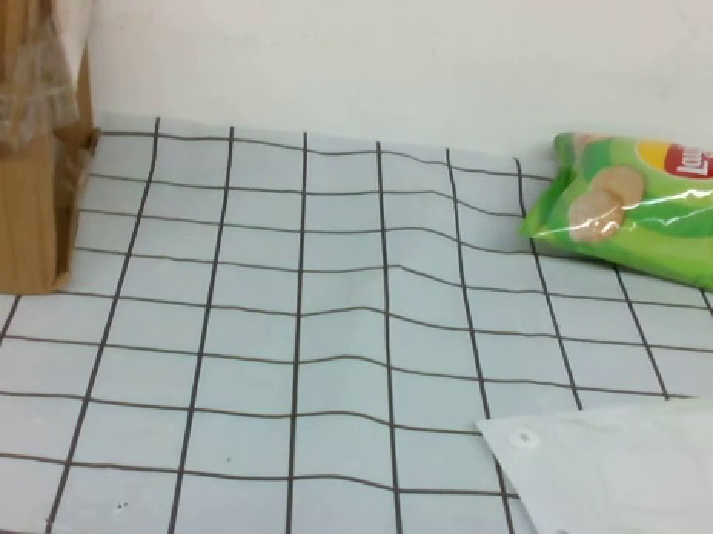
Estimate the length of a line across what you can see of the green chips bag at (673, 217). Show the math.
True span ≈ 7.3 cm
Edges: (665, 278), (684, 146)
Span in pixels = √((684 - 665)² + (278 - 146)²) = 133 px
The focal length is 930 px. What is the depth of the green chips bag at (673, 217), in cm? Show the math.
Distance from the camera = focal length · true span / span in pixels = 930 · 7.3 / 133 = 51.0 cm
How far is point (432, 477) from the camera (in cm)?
38.9
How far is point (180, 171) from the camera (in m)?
0.521
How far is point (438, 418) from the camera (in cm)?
41.5
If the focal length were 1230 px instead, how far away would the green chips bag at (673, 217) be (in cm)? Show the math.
Distance from the camera = focal length · true span / span in pixels = 1230 · 7.3 / 133 = 67.5 cm
